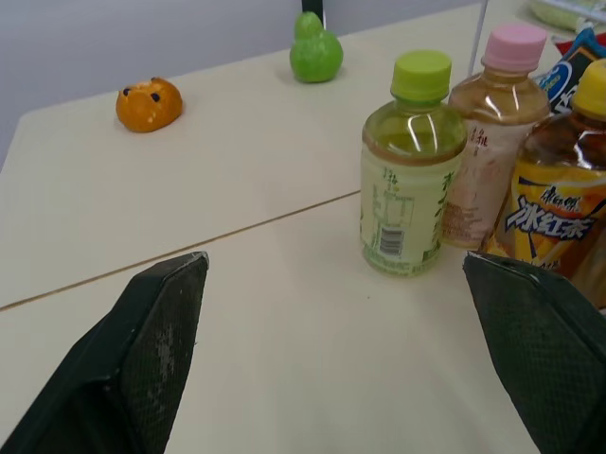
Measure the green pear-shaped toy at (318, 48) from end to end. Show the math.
True size ≈ 7.0 cm
Edge pixels: (292, 44), (342, 53)
Size in pixels = √((342 - 292)² + (53 - 44)²) = 51 px
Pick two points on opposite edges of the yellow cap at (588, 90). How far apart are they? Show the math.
True size ≈ 2.1 cm
Edge pixels: (588, 66), (588, 112)
Size in pixels = 112 - 66 = 46 px
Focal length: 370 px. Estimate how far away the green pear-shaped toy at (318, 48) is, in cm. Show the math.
Distance from the camera = focal length · true size / size in pixels = 370 · 7.0 / 51 = 50.8 cm
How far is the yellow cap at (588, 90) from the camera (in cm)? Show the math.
Distance from the camera = focal length · true size / size in pixels = 370 · 2.1 / 46 = 16.9 cm
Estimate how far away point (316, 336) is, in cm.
24.8
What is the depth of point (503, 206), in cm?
23.5
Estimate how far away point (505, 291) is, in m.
0.082
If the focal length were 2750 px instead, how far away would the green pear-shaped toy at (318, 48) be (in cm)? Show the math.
Distance from the camera = focal length · true size / size in pixels = 2750 · 7.0 / 51 = 377.5 cm
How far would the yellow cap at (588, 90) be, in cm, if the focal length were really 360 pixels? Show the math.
Distance from the camera = focal length · true size / size in pixels = 360 · 2.1 / 46 = 16.4 cm
